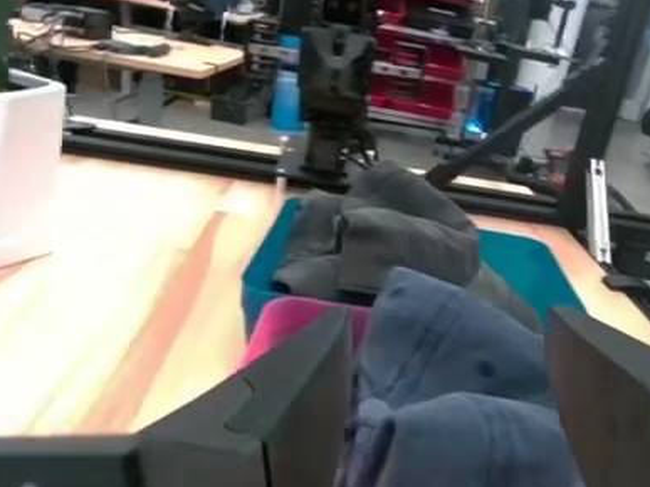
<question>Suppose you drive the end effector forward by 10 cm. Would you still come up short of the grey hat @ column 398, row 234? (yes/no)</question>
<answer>Yes</answer>
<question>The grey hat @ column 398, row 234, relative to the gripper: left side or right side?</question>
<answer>left</answer>
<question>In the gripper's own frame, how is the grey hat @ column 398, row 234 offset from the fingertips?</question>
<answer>Left 1.4 cm; down 6.7 cm; forward 25.0 cm</answer>
